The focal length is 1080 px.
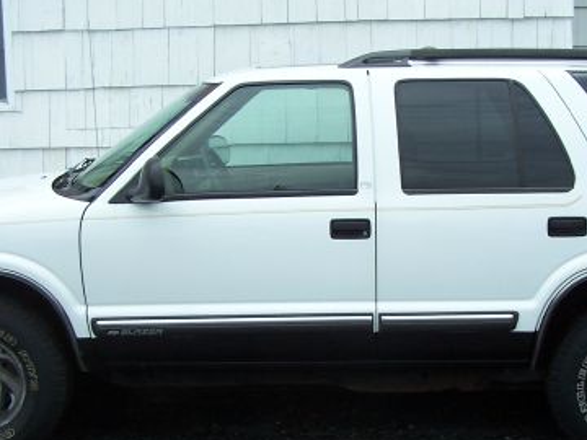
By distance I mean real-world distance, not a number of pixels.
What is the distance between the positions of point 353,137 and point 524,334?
1.14 m

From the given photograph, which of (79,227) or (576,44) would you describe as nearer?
(79,227)

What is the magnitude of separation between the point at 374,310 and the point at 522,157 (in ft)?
3.04

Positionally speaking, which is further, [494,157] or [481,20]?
[481,20]

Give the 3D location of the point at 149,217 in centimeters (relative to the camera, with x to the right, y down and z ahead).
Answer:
(-61, -1, 464)

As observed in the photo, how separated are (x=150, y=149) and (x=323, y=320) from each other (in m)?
1.05

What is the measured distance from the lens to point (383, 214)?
15.1 feet

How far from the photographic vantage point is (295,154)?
4.74 metres

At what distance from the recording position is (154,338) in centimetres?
468

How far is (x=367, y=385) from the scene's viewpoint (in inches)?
193

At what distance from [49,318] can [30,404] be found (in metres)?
0.39

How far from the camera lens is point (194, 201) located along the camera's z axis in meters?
4.64

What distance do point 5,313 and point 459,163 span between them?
82.1 inches

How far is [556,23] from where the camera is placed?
25.0 ft

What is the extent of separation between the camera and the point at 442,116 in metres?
4.73

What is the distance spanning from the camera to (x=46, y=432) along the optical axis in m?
4.87

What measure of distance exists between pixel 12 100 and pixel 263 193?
3973mm

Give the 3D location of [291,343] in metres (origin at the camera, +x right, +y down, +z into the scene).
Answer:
(-0.01, 0.53, 4.66)

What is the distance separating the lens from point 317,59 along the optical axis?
25.6ft

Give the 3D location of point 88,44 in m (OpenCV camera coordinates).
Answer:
(-1.47, -1.26, 7.94)

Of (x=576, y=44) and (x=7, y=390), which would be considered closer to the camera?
(x=7, y=390)
